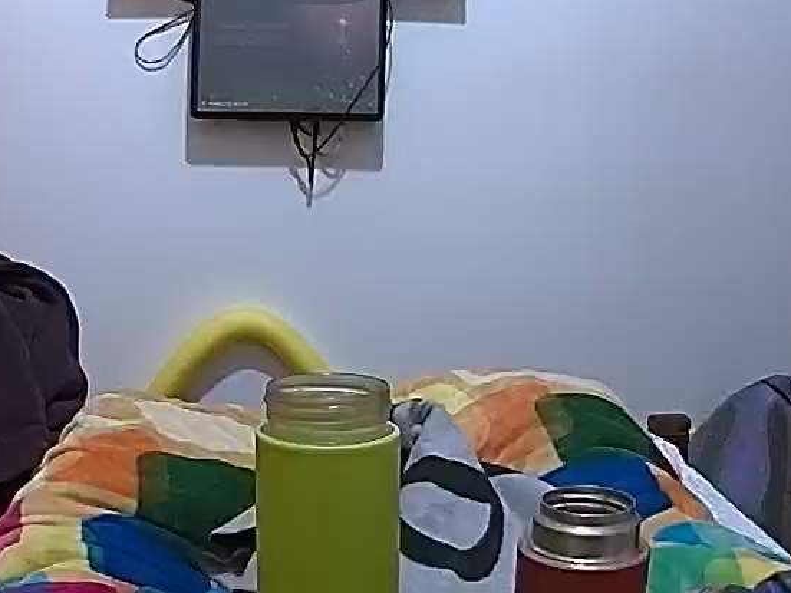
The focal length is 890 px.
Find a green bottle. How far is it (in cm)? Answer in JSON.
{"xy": [322, 445], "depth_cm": 35.0}
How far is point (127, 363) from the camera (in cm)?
192.1
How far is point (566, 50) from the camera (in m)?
1.896
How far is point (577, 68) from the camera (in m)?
1.907
